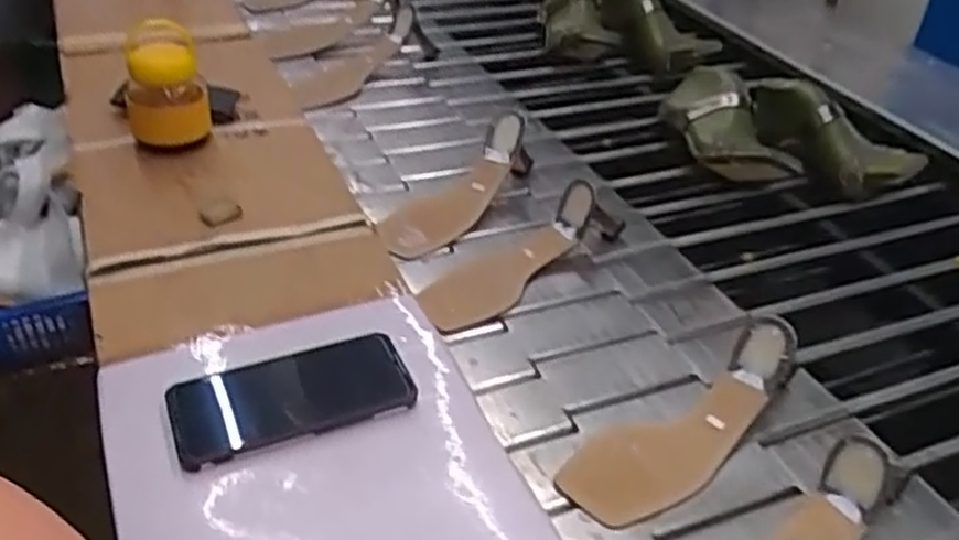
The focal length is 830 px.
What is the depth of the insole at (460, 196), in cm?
87.0
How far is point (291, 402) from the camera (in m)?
0.579
